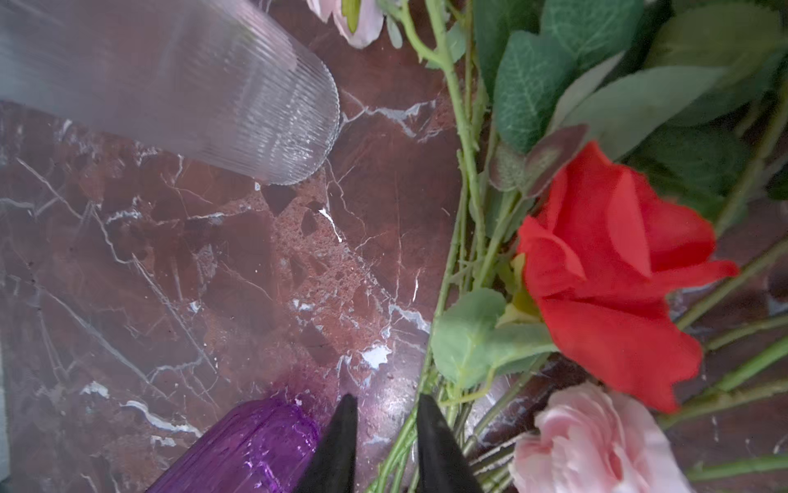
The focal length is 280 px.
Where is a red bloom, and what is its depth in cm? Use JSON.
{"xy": [614, 247], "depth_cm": 8.6}
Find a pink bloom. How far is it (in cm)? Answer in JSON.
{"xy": [600, 449], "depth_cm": 10.2}
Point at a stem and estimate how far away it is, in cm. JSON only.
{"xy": [702, 305], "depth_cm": 12.8}
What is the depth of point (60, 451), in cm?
34.3
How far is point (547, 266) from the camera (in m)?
0.096
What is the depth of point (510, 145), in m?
0.114
